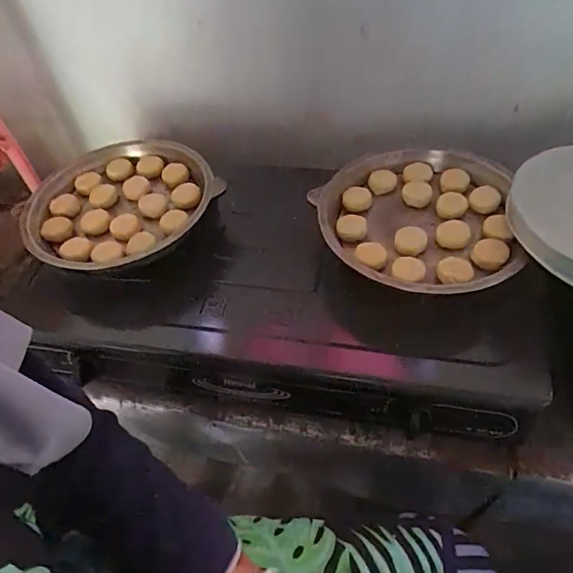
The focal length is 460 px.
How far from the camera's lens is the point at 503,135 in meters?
0.857

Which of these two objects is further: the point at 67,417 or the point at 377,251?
the point at 377,251

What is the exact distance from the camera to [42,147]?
0.905m

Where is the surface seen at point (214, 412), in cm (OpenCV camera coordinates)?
(-9.6, 16.8, 60.7)

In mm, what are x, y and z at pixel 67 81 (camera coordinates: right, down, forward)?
(-394, -368, 821)

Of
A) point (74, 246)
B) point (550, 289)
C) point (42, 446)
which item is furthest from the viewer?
point (74, 246)

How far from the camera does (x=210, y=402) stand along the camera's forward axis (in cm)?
59.6

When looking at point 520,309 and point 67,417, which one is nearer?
point 67,417

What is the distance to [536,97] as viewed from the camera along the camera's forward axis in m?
0.767

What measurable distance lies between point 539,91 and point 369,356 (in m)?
0.553

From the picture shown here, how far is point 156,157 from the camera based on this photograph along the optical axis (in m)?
0.703

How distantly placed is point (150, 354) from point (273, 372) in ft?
0.519

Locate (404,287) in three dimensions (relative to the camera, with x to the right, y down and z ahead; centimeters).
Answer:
(12.8, 0.1, 49.2)

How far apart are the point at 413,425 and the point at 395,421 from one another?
0.067 feet

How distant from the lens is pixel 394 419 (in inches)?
21.34

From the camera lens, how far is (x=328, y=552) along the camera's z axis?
42.9 centimetres

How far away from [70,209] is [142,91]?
0.877 ft

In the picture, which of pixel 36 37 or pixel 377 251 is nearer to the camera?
pixel 377 251

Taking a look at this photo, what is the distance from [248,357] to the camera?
1.748ft

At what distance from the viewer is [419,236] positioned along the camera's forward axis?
553 millimetres

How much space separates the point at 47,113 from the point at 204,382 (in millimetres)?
636

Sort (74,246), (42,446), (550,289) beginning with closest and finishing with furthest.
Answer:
1. (42,446)
2. (550,289)
3. (74,246)

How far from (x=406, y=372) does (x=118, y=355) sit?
35.5 cm
